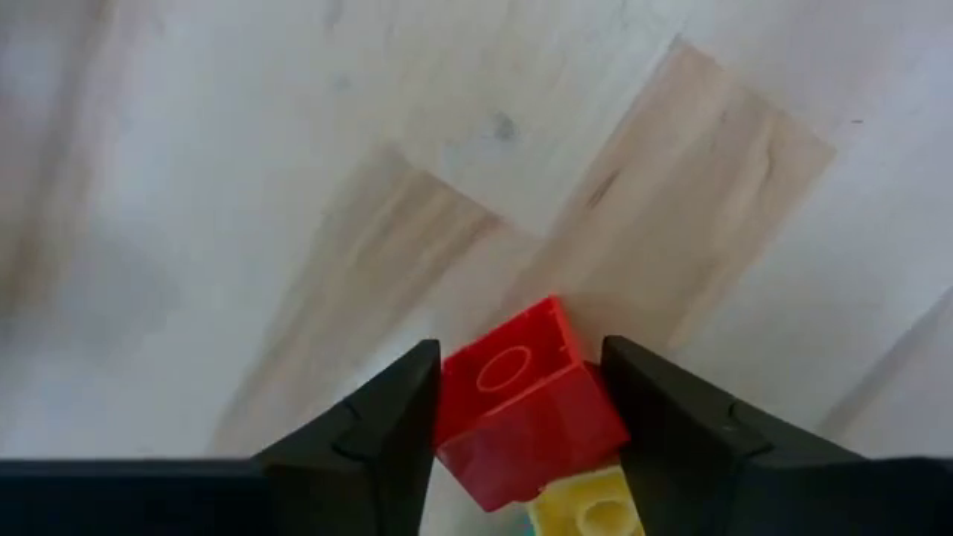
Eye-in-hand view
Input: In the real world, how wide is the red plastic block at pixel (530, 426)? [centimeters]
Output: 3.2 centimeters
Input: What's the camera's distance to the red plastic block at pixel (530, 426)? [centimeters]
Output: 8.7 centimeters
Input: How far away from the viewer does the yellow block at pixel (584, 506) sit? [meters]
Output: 0.098 meters
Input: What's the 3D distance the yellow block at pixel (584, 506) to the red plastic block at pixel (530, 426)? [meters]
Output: 0.027 meters
